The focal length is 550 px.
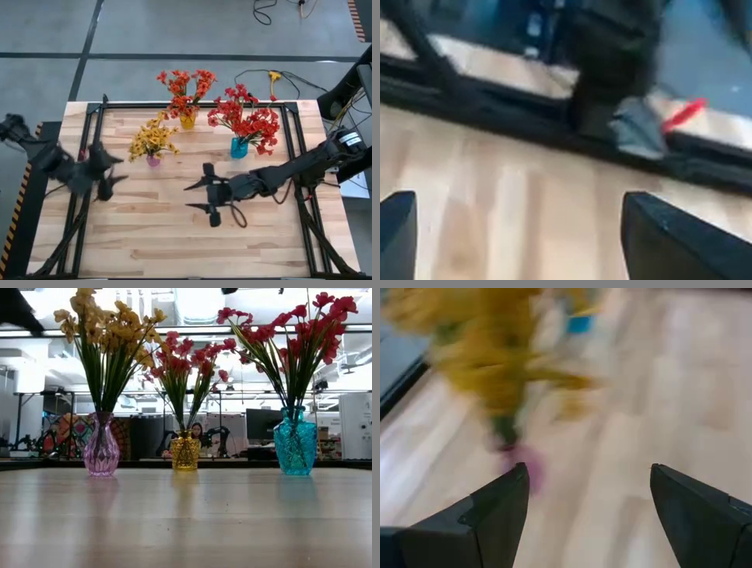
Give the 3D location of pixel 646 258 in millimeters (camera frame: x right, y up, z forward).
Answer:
(14, -21, 99)

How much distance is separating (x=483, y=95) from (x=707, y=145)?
0.873 ft

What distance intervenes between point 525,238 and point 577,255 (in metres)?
0.046

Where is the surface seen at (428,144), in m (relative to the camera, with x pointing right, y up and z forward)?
(-0.135, -0.004, 0.520)

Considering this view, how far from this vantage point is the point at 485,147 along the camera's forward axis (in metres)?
0.548

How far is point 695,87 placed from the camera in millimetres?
2883

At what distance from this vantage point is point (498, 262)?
1.419ft

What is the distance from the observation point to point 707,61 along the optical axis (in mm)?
3226

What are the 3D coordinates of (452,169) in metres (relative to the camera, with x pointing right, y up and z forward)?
(-0.106, -0.027, 0.504)

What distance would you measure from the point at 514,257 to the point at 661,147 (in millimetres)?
231

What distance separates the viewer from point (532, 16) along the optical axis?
2.458m

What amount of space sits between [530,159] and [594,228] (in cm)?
10.1

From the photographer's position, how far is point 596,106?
0.564 meters

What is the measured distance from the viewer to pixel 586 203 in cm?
53.0

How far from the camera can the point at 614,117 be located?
579 millimetres

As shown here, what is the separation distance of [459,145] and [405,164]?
0.067 meters

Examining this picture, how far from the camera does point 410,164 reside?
48.8cm
